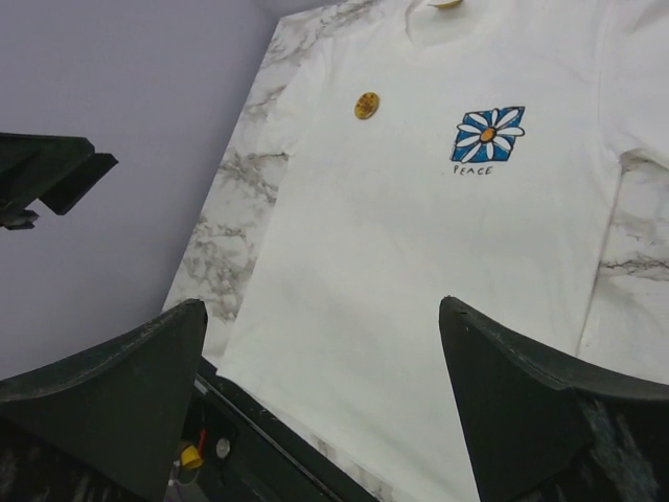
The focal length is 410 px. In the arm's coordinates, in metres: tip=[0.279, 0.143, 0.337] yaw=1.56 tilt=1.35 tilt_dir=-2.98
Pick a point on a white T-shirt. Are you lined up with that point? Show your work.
White T-shirt: pixel (473, 192)
Going straight down, the gripper lands at: (539, 382)
Error right in the picture ≈ -0.030 m
Error up in the picture ≈ 0.217 m
Picture right, in the arm's axes = (cos(yaw), sin(yaw)) = (cos(1.56), sin(1.56)) = (0.011, 1.000)
Picture up, in the arm's axes = (-sin(yaw), cos(yaw)) = (-1.000, 0.011)
Move = error right × picture right + error up × picture up = -0.030 × (0.011, 1.000) + 0.217 × (-1.000, 0.011) = (-0.217, -0.028) m
New position = tip + move = (0.279, 0.143) + (-0.217, -0.028) = (0.062, 0.115) m
Distance to move = √((-0.217)² + (-0.028)²) = 0.219 m
Lined up (within 0.02 m)? 0.219 ≥ 0.02, so no
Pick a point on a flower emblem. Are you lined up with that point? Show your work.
Flower emblem: pixel (486, 136)
Going straight down, the gripper lands at: (539, 382)
Error right in the picture ≈ -0.002 m
Error up in the picture ≈ 0.285 m
Picture right, in the arm's axes = (cos(yaw), sin(yaw)) = (cos(1.56), sin(1.56)) = (0.011, 1.000)
Picture up, in the arm's axes = (-sin(yaw), cos(yaw)) = (-1.000, 0.011)
Move = error right × picture right + error up × picture up = -0.002 × (0.011, 1.000) + 0.285 × (-1.000, 0.011) = (-0.285, 0.001) m
New position = tip + move = (0.279, 0.143) + (-0.285, 0.001) = (-0.006, 0.144) m
Distance to move = √((-0.285)² + 0.001²) = 0.285 m
Lined up (within 0.02 m)? 0.285 ≥ 0.02, so no
